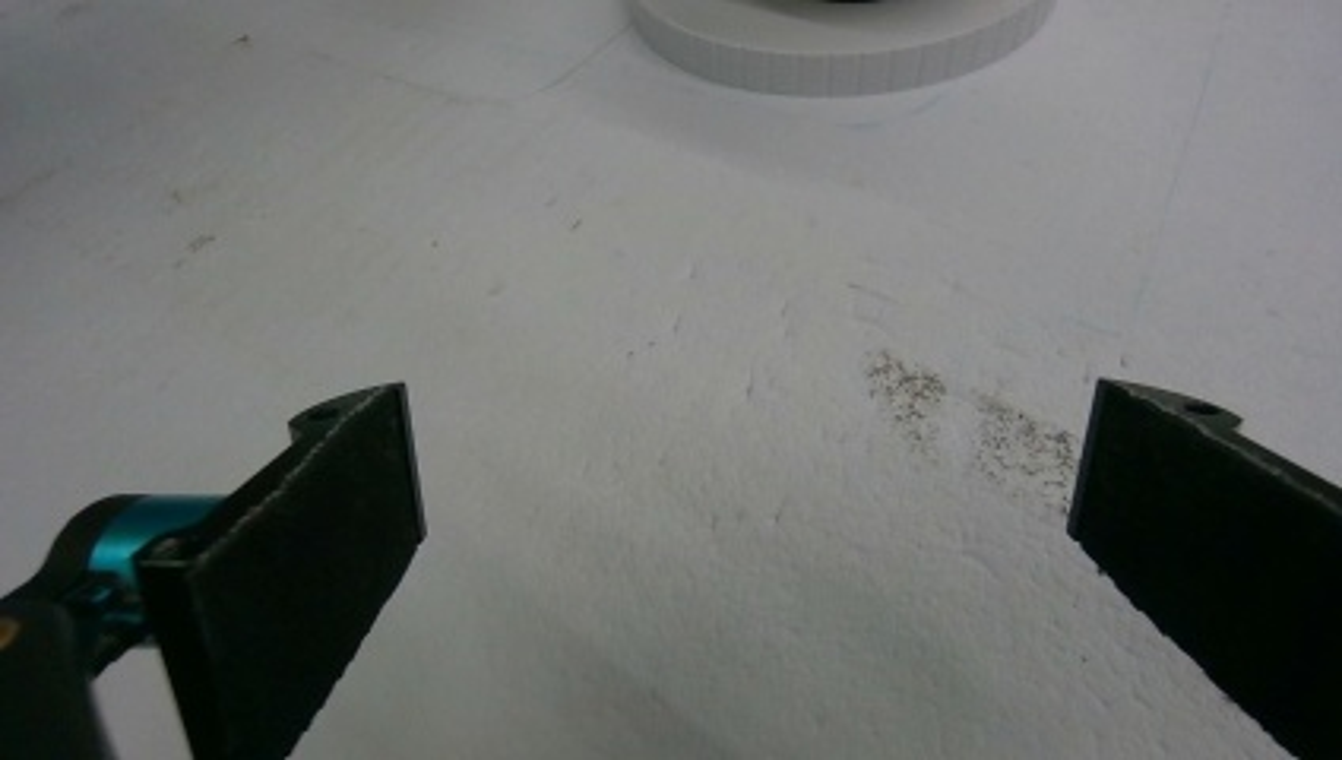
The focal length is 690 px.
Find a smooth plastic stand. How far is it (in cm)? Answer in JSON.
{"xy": [811, 49], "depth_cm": 22.8}
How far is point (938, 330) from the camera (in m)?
0.17
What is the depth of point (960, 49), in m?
0.23
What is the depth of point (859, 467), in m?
0.15
